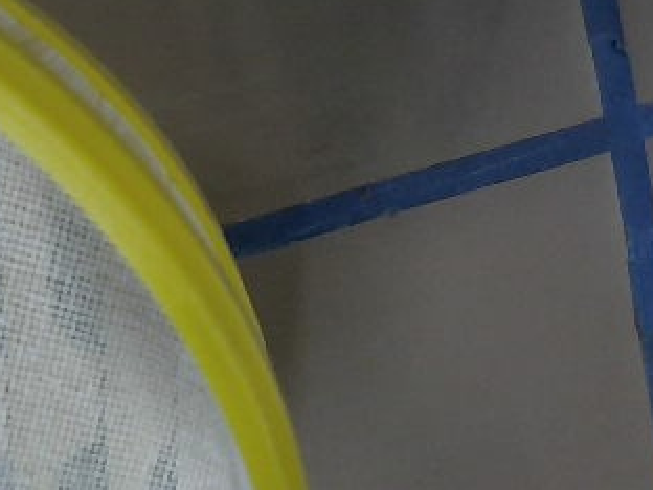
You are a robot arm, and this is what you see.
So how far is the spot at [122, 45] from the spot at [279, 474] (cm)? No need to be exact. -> Around 15 cm, point to point.
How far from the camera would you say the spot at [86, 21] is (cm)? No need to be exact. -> Close to 24 cm.
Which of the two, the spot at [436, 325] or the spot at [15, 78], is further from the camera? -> My answer is the spot at [436, 325].
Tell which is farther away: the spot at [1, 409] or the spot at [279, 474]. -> I think the spot at [1, 409].
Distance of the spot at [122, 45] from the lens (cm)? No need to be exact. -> Roughly 25 cm from the viewpoint.
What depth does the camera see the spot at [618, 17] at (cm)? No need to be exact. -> Roughly 27 cm.
